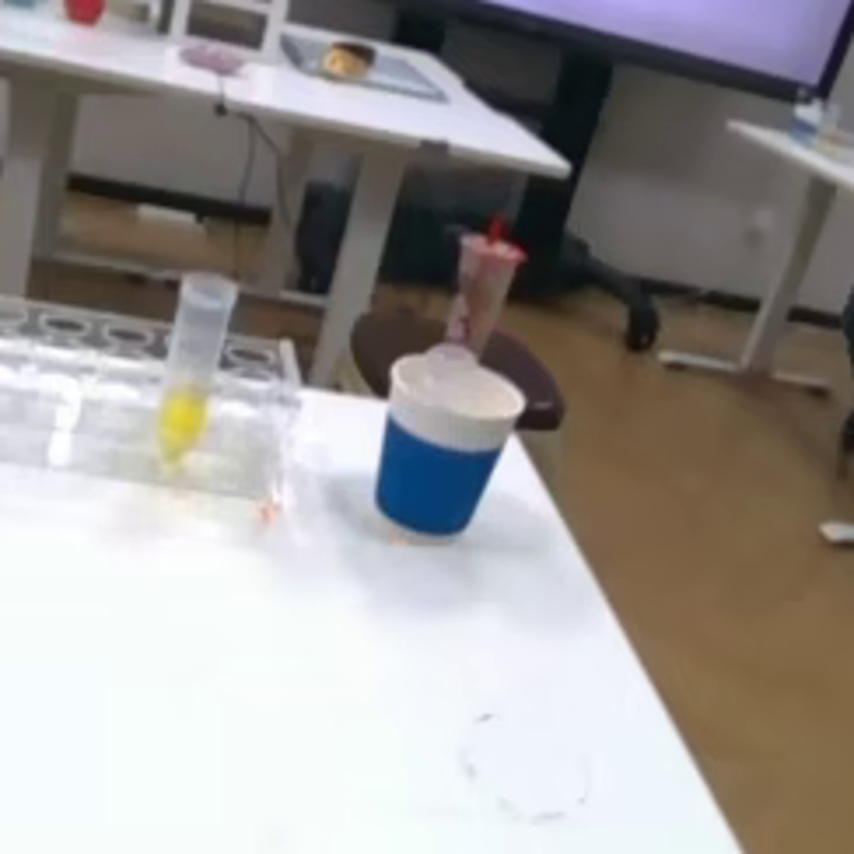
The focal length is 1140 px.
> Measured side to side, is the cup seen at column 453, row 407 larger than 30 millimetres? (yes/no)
yes
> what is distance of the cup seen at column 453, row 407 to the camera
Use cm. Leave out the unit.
63.2
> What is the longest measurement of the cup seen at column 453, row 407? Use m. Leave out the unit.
0.110
